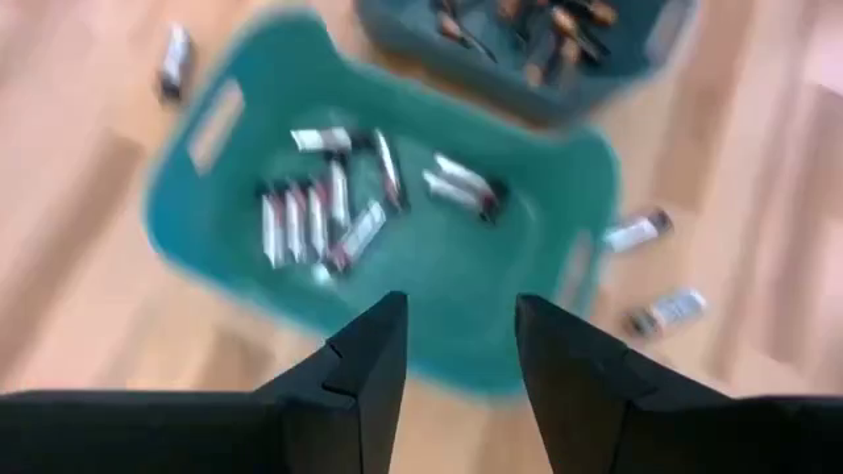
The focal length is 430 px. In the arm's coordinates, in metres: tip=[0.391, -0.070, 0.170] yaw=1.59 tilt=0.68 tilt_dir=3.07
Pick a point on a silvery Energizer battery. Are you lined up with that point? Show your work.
Silvery Energizer battery: pixel (680, 307)
Spot straight below the gripper: (430, 353)
Error right in the picture ≈ 0.167 m
Error up in the picture ≈ 0.032 m
Picture right, in the arm's axes = (cos(yaw), sin(yaw)) = (cos(1.59), sin(1.59)) = (-0.019, 1.000)
Picture up, in the arm's axes = (-sin(yaw), cos(yaw)) = (-1.000, -0.019)
Move = error right × picture right + error up × picture up = 0.167 × (-0.019, 1.000) + 0.032 × (-1.000, -0.019) = (-0.035, 0.166) m
New position = tip + move = (0.391, -0.070) + (-0.035, 0.166) = (0.356, 0.096) m
Length of the move = √((-0.035)² + 0.166²) = 0.170 m
Lined up (within 0.02 m)? 0.170 ≥ 0.02, so no
